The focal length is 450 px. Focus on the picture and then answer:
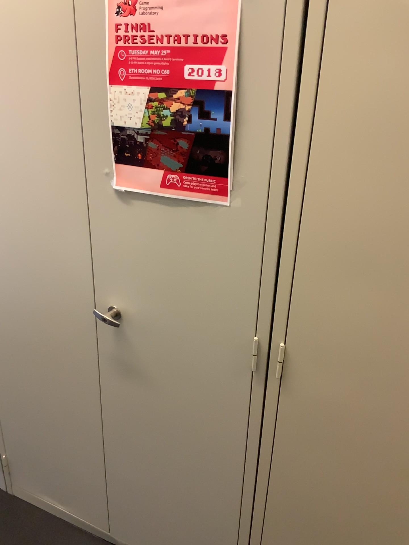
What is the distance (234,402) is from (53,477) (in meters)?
0.90

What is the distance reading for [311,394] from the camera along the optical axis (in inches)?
41.0

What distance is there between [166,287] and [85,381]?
18.8 inches

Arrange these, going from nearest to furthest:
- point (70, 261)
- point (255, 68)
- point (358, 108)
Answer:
point (358, 108) < point (255, 68) < point (70, 261)

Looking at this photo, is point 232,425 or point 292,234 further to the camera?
point 232,425

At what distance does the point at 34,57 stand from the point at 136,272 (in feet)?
1.84

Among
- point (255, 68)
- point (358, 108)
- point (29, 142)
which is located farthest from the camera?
point (29, 142)

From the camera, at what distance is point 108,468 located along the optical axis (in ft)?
4.85

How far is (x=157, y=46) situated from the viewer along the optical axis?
916 millimetres

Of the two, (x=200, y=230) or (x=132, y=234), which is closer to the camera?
(x=200, y=230)

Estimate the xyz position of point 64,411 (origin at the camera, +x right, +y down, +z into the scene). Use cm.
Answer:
(-46, 47, 148)

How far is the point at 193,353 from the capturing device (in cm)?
116

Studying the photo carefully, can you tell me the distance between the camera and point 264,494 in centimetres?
121

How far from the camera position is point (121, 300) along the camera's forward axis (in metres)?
1.21

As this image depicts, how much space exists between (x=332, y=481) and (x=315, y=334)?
1.29 feet

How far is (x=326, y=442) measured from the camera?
3.51 ft

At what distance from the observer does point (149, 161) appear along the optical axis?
1016 millimetres

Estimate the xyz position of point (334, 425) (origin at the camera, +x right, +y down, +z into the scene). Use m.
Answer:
(0.30, 0.37, 1.04)

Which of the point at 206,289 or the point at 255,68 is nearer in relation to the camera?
the point at 255,68

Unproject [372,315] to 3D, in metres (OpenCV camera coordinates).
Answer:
(0.34, 0.10, 0.92)

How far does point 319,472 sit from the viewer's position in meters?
1.11

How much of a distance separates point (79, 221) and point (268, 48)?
63cm

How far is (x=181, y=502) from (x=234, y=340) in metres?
0.62
